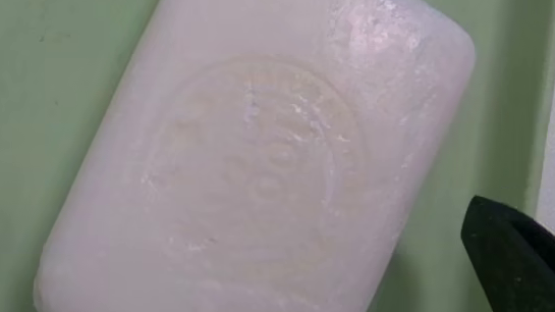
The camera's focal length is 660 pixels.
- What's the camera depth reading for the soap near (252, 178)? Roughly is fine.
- 119 millimeters
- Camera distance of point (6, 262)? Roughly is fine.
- 135 millimeters
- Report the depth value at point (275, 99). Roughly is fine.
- 121 millimeters
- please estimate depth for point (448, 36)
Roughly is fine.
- 129 millimeters
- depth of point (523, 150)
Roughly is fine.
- 154 millimeters
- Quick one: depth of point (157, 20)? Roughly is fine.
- 124 millimeters
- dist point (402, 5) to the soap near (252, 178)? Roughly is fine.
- 42 millimeters
